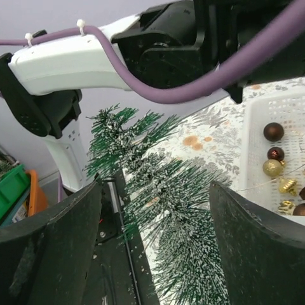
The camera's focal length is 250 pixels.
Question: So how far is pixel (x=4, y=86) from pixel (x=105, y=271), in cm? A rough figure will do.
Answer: 42

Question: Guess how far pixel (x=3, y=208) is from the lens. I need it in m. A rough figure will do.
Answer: 0.57

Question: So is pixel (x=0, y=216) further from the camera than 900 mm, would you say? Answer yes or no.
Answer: no

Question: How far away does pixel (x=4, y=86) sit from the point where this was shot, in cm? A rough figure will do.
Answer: 33

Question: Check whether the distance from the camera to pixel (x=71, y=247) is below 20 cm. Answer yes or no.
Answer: yes

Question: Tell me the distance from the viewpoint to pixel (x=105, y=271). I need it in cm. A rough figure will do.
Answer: 54

